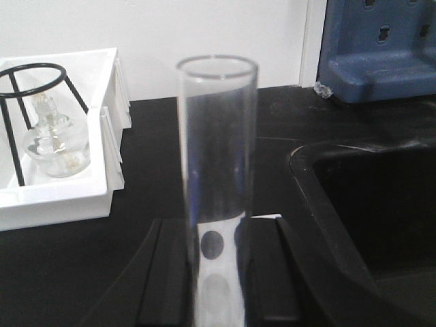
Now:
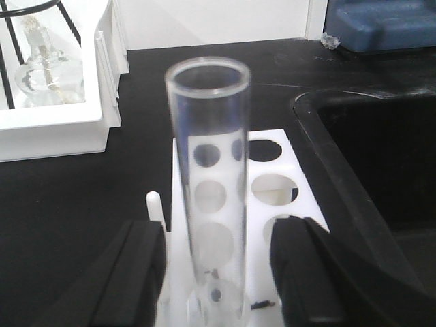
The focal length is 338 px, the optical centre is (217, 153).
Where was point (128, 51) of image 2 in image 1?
[130, 103]
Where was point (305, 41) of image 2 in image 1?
[299, 88]
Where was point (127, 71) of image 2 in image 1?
[130, 126]
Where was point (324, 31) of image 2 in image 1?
[317, 80]
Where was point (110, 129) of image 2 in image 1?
[114, 191]
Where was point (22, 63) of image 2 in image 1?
[29, 127]
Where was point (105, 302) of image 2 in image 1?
on the gripper
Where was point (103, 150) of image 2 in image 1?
[107, 214]
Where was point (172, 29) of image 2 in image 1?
[171, 81]
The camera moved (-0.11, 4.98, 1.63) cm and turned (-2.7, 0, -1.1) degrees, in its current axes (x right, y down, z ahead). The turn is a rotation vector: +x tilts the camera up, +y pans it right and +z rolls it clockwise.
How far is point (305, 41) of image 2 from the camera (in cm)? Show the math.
Match in image 1: (299, 88)
Lens distortion: small
With the camera's turn undone = (299, 88) rotated by (2.7, 0, 1.1) degrees = (301, 73)
Parallax in y = 73 - 41 = 32 px
Pixels from centre = 73 - 153 = -80 px
Depth = (focal length * move down - pixels from centre * move ahead) / parallax = (338 * 4.98 - (-80) * 1.63) / 32 = (1683.24 - (-130.4)) / 32 = 1813.64 / 32 = 56.7 cm
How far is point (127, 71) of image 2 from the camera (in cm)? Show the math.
Match in image 1: (130, 126)
Lens distortion: small
With the camera's turn undone = (130, 126) rotated by (2.7, 0, 1.1) degrees = (130, 108)
Parallax in y = 108 - 71 = 37 px
Pixels from centre = 108 - 153 = -45 px
Depth = (focal length * move down - pixels from centre * move ahead) / parallax = (338 * 4.98 - (-45) * 1.63) / 37 = (1683.24 - (-73.35)) / 37 = 1756.59 / 37 = 47.5 cm
